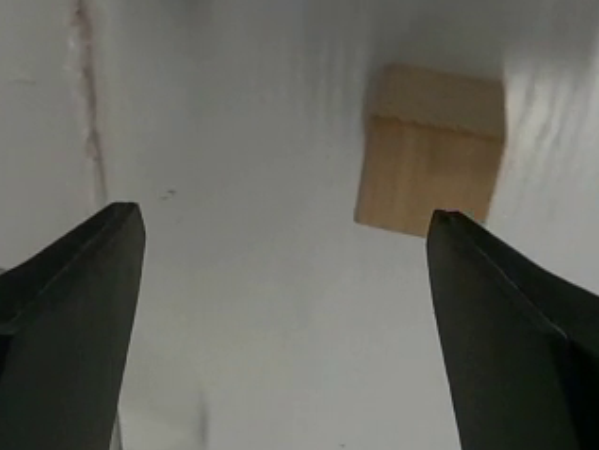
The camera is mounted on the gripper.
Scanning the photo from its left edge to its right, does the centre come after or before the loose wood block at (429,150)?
before

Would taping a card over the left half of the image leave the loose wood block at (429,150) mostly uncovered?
yes

